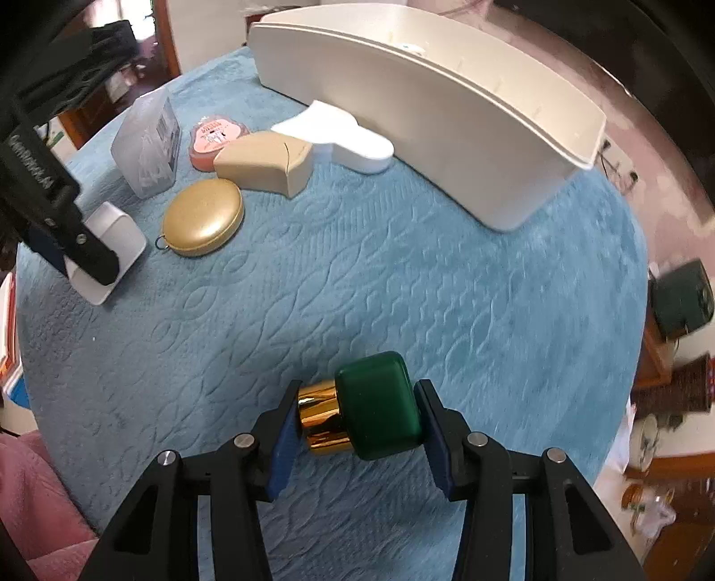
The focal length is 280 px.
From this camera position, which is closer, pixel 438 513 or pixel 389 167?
pixel 438 513

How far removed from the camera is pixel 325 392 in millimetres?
94

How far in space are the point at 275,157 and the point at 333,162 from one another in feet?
0.147

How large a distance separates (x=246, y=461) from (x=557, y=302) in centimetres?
17.9

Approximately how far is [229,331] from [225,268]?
33 mm

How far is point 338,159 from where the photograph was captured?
0.499 feet

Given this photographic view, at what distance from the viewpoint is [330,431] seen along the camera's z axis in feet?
0.290

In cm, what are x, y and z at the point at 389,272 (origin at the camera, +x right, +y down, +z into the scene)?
(1.4, -2.1, 13.3)

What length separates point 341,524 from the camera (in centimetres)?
9.4

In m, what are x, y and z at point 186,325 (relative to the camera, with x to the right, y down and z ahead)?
(-0.084, 0.004, 0.113)

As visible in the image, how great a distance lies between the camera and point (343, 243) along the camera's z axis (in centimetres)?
13.5

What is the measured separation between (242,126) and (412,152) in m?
0.117

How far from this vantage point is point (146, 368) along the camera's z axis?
0.339 feet

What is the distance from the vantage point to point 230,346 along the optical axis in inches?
4.46

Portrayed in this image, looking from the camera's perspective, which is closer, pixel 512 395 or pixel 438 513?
pixel 438 513

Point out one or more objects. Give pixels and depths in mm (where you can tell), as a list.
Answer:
- charger [120, 236]
- gold cap [321, 417]: 89 mm
- long white bin [447, 125]: 122 mm

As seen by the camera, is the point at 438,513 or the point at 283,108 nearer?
the point at 438,513

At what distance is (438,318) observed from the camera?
5.05 inches
